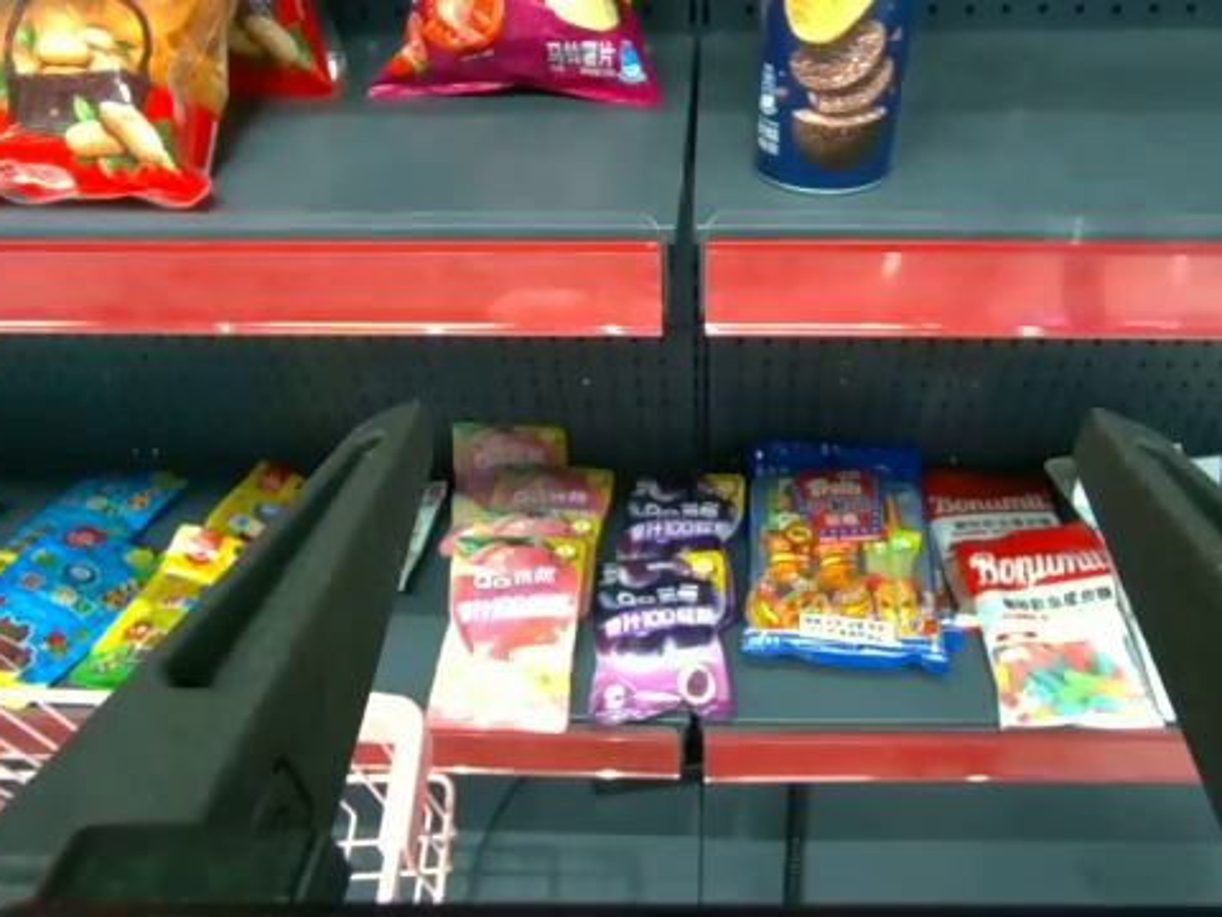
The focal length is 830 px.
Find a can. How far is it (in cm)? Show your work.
Location: (836, 42)
Endpoints: (758, 92), (898, 98)
Apparent size = sqrt((898 - 758)^2 + (98 - 92)^2) = 140 px
Actual size ≈ 6.1 cm
Depth = focal length * actual size / apparent size = 830 * 6.1 / 140 = 36.2 cm
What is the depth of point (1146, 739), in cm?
62.5
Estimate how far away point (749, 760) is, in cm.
63.7
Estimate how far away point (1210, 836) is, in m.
0.976
